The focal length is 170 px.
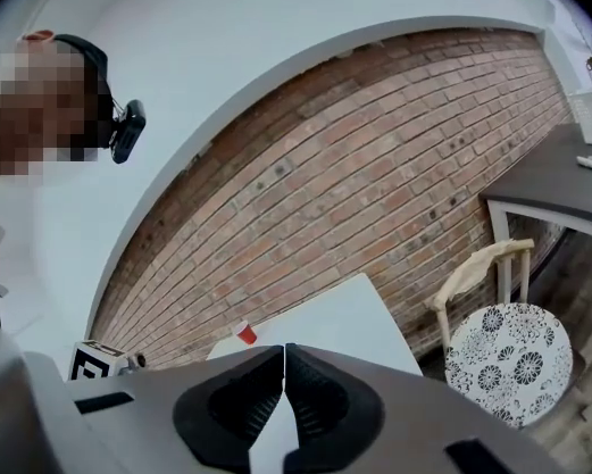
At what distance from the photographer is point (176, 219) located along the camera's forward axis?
65.5 cm

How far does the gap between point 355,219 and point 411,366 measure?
0.475 m

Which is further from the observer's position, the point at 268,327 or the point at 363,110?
the point at 268,327

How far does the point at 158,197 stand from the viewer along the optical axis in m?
0.581

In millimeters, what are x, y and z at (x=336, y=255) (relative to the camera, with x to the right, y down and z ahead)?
(154, 67, 634)

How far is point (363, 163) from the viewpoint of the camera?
22.18 inches

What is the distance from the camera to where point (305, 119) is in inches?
21.54

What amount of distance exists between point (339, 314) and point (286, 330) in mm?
210

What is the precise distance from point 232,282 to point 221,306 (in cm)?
15.9

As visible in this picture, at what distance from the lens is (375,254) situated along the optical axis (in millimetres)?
622

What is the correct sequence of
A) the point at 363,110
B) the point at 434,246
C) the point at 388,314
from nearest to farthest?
the point at 388,314, the point at 363,110, the point at 434,246

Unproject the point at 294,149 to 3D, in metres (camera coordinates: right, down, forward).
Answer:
(-0.001, -0.304, 0.571)

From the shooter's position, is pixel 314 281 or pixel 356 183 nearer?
pixel 356 183

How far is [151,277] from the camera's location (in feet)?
2.413

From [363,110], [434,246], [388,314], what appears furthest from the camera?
[434,246]

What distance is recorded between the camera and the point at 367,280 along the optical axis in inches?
21.83

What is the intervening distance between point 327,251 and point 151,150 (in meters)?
0.739

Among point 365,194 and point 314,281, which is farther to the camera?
point 314,281

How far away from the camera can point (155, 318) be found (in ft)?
2.630

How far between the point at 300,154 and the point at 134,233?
900 millimetres

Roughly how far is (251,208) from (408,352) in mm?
622

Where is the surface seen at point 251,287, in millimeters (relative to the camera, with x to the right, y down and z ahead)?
(-189, 212, 690)

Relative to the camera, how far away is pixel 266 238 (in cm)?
64.1
